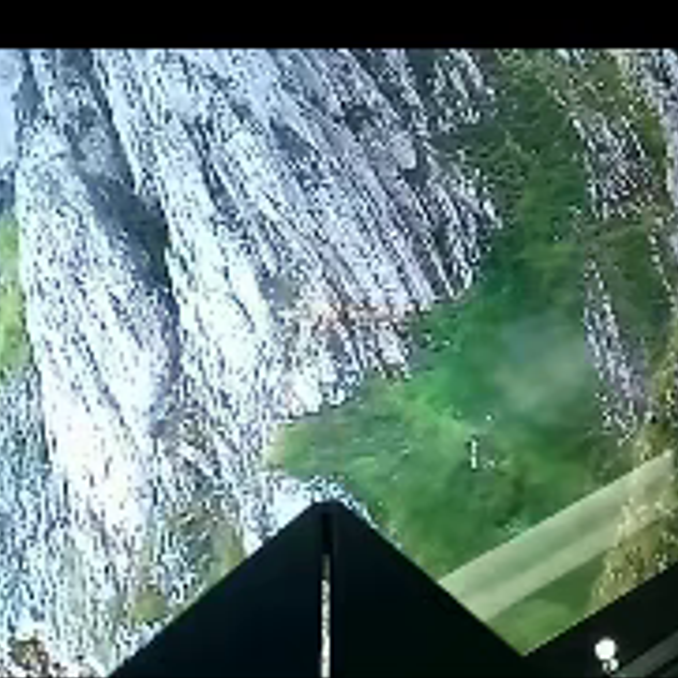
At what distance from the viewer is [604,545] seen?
18.54 inches

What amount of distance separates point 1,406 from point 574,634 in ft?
1.00

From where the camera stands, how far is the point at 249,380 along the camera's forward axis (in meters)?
0.41

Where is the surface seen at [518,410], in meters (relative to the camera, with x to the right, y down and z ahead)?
(0.091, 0.036, 0.455)

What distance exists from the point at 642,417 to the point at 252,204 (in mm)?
236

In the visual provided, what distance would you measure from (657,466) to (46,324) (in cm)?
32.1

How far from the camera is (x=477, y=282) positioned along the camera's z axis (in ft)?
1.48

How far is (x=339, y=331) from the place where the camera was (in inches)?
16.70

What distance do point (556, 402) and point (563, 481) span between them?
0.04 metres

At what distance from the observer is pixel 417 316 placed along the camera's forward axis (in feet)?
1.44

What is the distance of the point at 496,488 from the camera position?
1.476ft

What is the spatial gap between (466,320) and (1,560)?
0.790ft

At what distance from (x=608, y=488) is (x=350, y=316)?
169mm

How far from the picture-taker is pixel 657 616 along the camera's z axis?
484 millimetres

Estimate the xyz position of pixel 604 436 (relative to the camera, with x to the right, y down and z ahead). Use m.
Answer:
(0.139, 0.051, 0.472)

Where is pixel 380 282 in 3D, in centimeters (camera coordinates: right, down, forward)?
(2.0, -2.7, 43.2)

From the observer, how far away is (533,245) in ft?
1.51

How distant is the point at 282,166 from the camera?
419 mm
